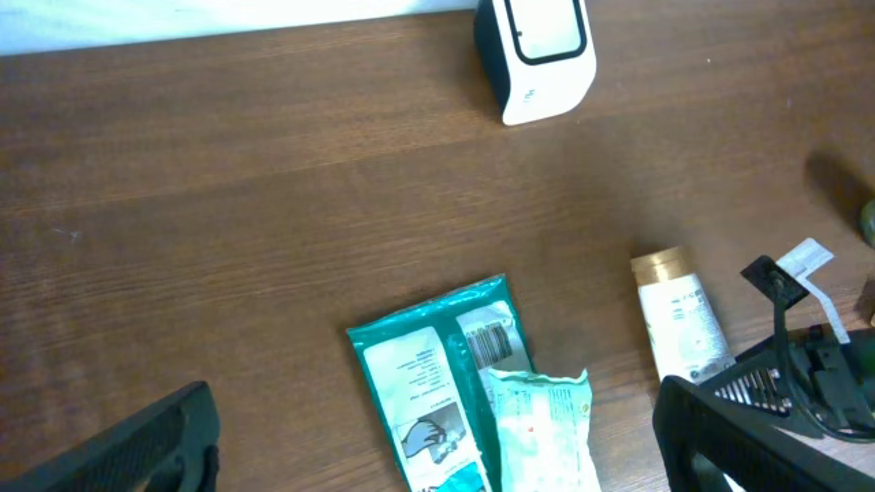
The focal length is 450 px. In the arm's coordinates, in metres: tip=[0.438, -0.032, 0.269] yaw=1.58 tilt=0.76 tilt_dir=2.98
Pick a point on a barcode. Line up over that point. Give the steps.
Barcode: at (487, 339)
Where the gripper would land: (382, 385)
Gap right in the picture ~ 0.085 m
Gap up in the picture ~ 0.037 m
Picture right, in the arm's axes = (cos(yaw), sin(yaw)) = (cos(1.58), sin(1.58)) = (-0.009, 1.000)
Picture up, in the arm's axes = (-sin(yaw), cos(yaw)) = (-1.000, -0.009)
Move = gap right * picture right + gap up * picture up = 0.085 * (-0.009, 1.000) + 0.037 * (-1.000, -0.009) = (-0.038, 0.085) m
Goal = tip + move = (0.438, -0.032) + (-0.038, 0.085) = (0.400, 0.053) m
Length of the move = sqrt((-0.038)**2 + 0.085**2) = 0.093 m
Lined up already (within 0.02 m)? 0.093 >= 0.02, so no
